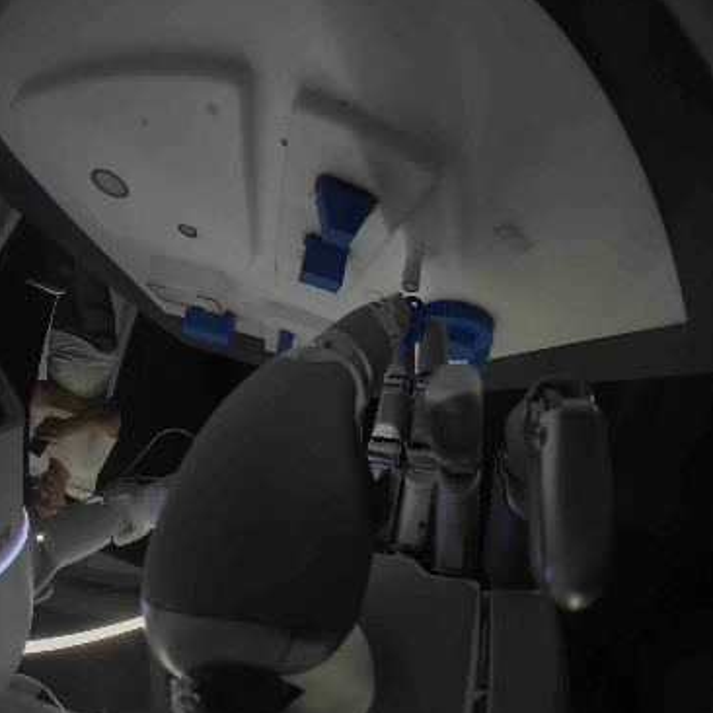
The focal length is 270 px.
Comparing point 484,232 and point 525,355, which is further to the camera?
point 525,355

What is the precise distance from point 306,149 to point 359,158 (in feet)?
0.059

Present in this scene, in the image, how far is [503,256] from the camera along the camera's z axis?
0.120 m

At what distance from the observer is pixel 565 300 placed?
132 mm

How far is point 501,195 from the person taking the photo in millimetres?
91

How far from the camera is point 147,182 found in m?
0.095

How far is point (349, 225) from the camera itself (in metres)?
0.094

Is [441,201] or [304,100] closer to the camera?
[304,100]

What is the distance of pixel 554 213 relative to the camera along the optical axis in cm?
8.7

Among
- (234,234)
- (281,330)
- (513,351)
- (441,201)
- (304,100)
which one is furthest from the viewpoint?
(281,330)

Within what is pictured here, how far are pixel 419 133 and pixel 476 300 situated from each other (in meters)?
0.106

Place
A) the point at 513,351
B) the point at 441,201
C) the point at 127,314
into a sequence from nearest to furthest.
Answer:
the point at 441,201, the point at 513,351, the point at 127,314

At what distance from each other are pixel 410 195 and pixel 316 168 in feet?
0.114

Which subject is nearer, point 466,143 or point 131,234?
point 466,143

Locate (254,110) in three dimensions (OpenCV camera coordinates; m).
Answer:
(-0.034, -0.070, 0.076)

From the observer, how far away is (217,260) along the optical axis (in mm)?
183

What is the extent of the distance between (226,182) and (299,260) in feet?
0.191

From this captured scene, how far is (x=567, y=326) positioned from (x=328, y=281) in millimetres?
162

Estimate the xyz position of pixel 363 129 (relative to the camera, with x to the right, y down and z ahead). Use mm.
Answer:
(3, -58, 75)

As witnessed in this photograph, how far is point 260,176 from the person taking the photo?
106 millimetres

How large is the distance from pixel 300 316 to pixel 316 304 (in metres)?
0.027

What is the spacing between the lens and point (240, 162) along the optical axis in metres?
0.090

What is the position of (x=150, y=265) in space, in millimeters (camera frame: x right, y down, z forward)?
(-171, -66, 181)
